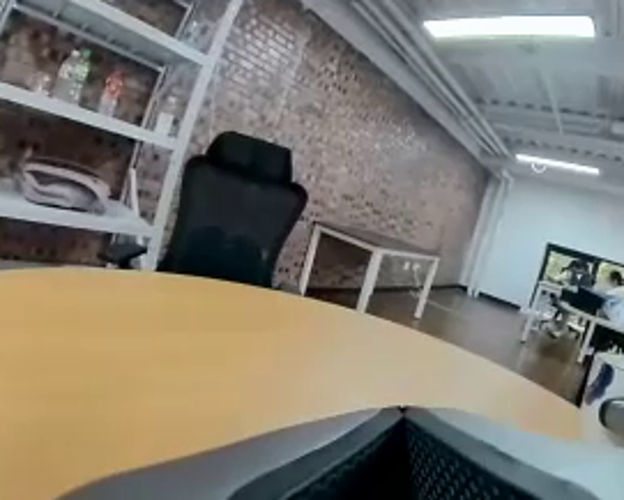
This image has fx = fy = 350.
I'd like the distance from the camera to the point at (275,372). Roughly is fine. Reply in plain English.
Seen from the camera, the point at (275,372) lies at a depth of 48 cm.
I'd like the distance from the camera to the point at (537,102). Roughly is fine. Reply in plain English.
Seen from the camera, the point at (537,102) lies at a depth of 359 cm.
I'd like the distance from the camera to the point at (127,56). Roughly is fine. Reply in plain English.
Seen from the camera, the point at (127,56) lies at a depth of 180 cm.
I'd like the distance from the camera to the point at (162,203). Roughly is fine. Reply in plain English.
Seen from the camera, the point at (162,203) lies at a depth of 178 cm.
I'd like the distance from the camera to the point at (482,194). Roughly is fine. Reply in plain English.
Seen from the camera, the point at (482,194) lies at a depth of 514 cm.
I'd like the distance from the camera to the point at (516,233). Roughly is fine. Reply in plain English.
Seen from the camera, the point at (516,233) lies at a depth of 472 cm.
